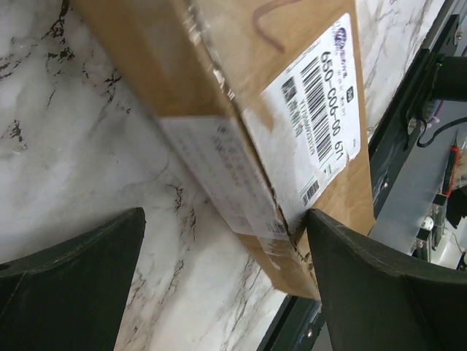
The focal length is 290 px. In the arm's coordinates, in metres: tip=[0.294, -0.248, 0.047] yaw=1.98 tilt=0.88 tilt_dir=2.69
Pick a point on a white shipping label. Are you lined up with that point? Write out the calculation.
White shipping label: at (209, 142)
Going straight down, the gripper lands at: (186, 196)
Gap right in the picture ≈ -0.015 m (measured parallel to the ground, though from here the point appears right of the landing spot)
Gap up in the picture ≈ 0.043 m
Picture right, in the arm's axes = (cos(yaw), sin(yaw)) = (cos(1.98), sin(1.98)) = (-0.398, 0.917)
Picture up, in the arm's axes = (-sin(yaw), cos(yaw)) = (-0.917, -0.398)
Move = gap right × picture right + gap up × picture up = -0.015 × (-0.398, 0.917) + 0.043 × (-0.917, -0.398) = (-0.033, -0.031) m
New position = tip + move = (0.294, -0.248) + (-0.033, -0.031) = (0.261, -0.279) m
Distance to move = √((-0.033)² + (-0.031)²) = 0.045 m
Lined up (within 0.02 m)? 0.045 ≥ 0.02, so no
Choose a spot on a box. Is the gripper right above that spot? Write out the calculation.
Box: at (270, 161)
Going straight down, the gripper lands at: (186, 196)
Gap right in the picture ≈ -0.002 m
Gap up in the picture ≈ 0.037 m
Picture right, in the arm's axes = (cos(yaw), sin(yaw)) = (cos(1.98), sin(1.98)) = (-0.398, 0.917)
Picture up, in the arm's axes = (-sin(yaw), cos(yaw)) = (-0.917, -0.398)
Move = gap right × picture right + gap up × picture up = -0.002 × (-0.398, 0.917) + 0.037 × (-0.917, -0.398) = (-0.033, -0.017) m
New position = tip + move = (0.294, -0.248) + (-0.033, -0.017) = (0.261, -0.265) m
Distance to move = √((-0.033)² + (-0.017)²) = 0.037 m
Lined up (within 0.02 m)? 0.037 ≥ 0.02, so no
